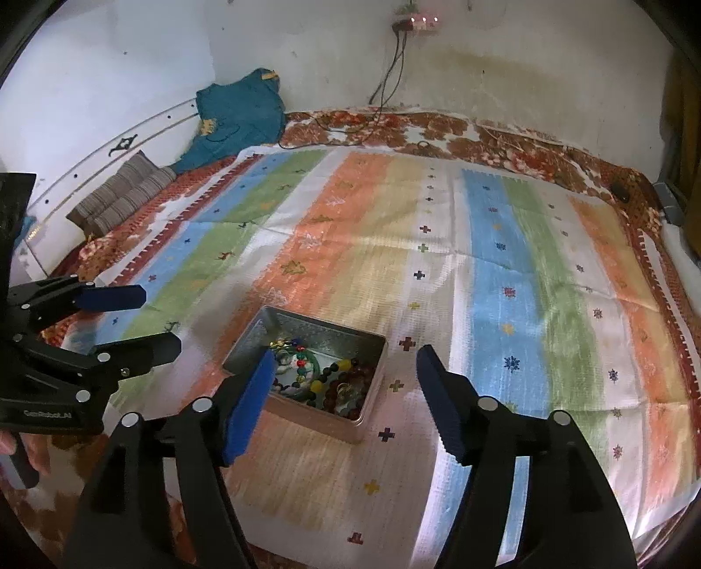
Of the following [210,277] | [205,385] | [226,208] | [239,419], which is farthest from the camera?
[226,208]

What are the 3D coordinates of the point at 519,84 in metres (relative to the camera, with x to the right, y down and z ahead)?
(0.610, -0.728, 0.614)

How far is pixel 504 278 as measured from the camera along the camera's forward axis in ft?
1.204

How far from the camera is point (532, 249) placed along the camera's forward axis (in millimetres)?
414

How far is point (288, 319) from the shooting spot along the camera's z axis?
286 millimetres

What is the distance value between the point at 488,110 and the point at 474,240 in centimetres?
72.2

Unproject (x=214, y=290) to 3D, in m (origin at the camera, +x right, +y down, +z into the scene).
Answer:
(-0.210, 0.007, 0.382)

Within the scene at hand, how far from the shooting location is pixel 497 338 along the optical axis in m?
0.306

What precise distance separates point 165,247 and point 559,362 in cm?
73.7

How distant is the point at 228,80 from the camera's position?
0.945m

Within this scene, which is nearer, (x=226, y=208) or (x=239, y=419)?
(x=239, y=419)

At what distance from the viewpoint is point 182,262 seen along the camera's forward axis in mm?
439

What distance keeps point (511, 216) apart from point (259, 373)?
0.571m

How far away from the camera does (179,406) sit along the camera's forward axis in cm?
24.9

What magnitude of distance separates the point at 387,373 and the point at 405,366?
21 mm

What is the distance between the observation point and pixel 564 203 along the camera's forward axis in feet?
1.755

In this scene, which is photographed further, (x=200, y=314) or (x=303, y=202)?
(x=303, y=202)
